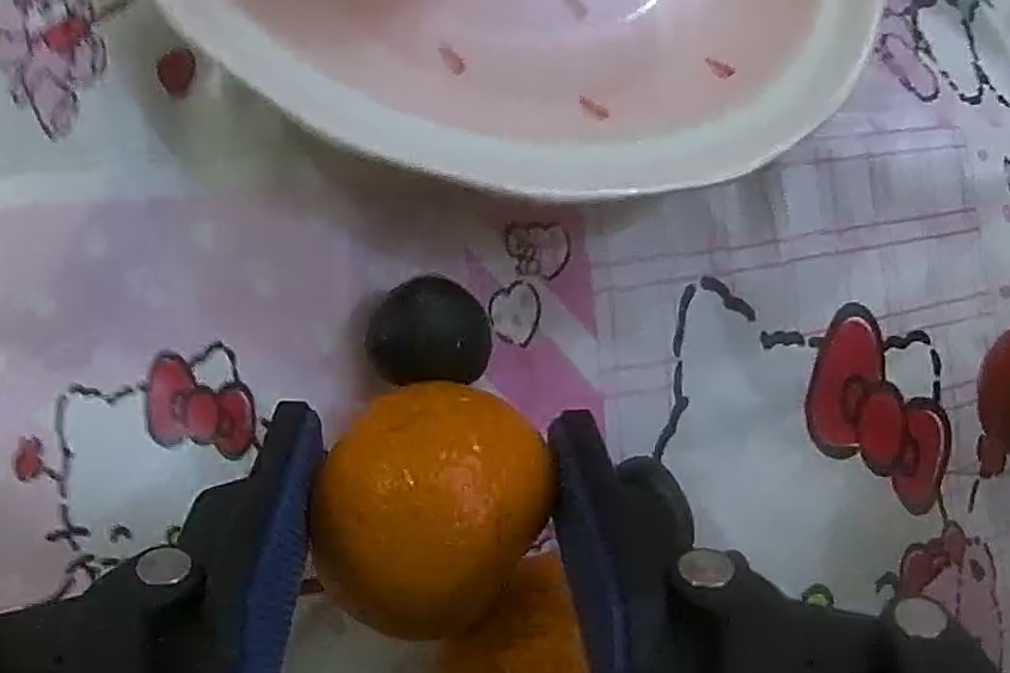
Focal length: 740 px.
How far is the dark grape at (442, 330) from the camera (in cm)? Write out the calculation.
Actual size ≈ 2.5 cm
Edge pixels: (364, 332), (491, 329)
Size in pixels = √((491 − 364)² + (332 − 329)²) = 127 px
Depth = focal length × actual size ÷ size in pixels = 740 × 2.5 ÷ 127 = 14.6 cm
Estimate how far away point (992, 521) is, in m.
0.148
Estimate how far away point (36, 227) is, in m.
0.134
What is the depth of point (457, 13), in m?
0.164
